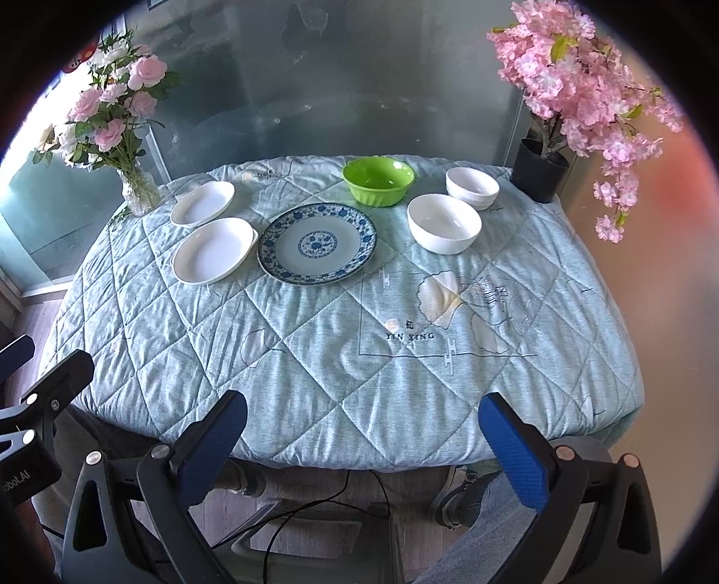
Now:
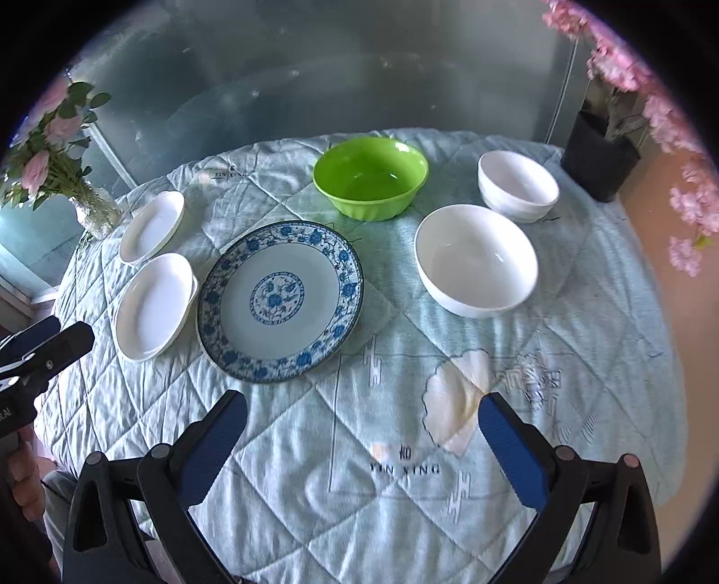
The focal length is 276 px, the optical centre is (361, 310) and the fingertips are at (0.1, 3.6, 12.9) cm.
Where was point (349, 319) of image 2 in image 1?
[368, 251]
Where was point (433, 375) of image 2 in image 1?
[422, 283]
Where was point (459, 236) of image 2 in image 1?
[434, 212]
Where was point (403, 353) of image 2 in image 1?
[403, 271]
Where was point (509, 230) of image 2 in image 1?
[464, 207]
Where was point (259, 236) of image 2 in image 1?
[303, 211]
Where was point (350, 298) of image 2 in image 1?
[368, 242]
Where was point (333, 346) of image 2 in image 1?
[359, 264]
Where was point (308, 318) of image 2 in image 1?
[341, 254]
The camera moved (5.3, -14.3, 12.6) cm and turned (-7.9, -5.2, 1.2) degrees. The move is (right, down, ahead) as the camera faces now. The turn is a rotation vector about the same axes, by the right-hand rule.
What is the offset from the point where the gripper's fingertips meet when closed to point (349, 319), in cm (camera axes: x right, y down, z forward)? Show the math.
Same point in image 1: (368, 251)
Lens distortion: small
Corrected for the turn = (368, 251) rotated by (7.9, 5.2, -1.2) degrees = (392, 209)
Disparity in y = 209 - 319 = -110 px
Pixels from centre = 209 - 310 = -101 px
Depth = (focal length · move down - pixels from centre · move ahead) / disparity = (276 · (-14.3) - (-101) · 12.6) / (-110) = (-3946.8 - (-1272.6)) / (-110) = -2674.2 / (-110) = 24.3 cm
Right of the camera = (x - centre x) · depth / focal length = (349 - 361) · 24.3 / 276 = -1.1 cm
Down from the camera = (y - centre y) · depth / focal length = (319 - 310) · 24.3 / 276 = 0.8 cm
Offset = (right, down, depth) - fingertips = (-1.1, 0.8, 24.3) - (0.1, 3.6, 12.9) = (-1.2, -2.8, 11.4) cm
Between the fingers? no
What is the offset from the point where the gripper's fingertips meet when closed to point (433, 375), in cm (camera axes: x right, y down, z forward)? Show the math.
Same point in image 1: (422, 283)
Lens distortion: small
Corrected for the turn = (422, 283) rotated by (7.9, 5.2, -1.2) degrees = (450, 241)
Disparity in y = 241 - 375 = -134 px
Pixels from centre = 241 - 310 = -69 px
Depth = (focal length · move down - pixels from centre · move ahead) / disparity = (276 · (-14.3) - (-69) · 12.6) / (-134) = (-3946.8 - (-869.4)) / (-134) = -3077.4 / (-134) = 23.0 cm
Right of the camera ≈ 6.3 cm
Down from the camera ≈ 5.7 cm
Offset = (right, down, depth) - fingertips = (6.3, 5.7, 23.0) - (0.1, 3.6, 12.9) = (6.2, 2.1, 10.1) cm
Between the fingers? no
